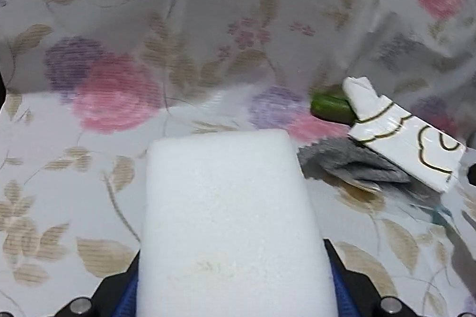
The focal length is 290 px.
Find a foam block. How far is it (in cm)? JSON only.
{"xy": [232, 246], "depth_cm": 9.8}
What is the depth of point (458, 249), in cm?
21.9
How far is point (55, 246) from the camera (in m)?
0.18
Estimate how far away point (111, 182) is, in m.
0.23
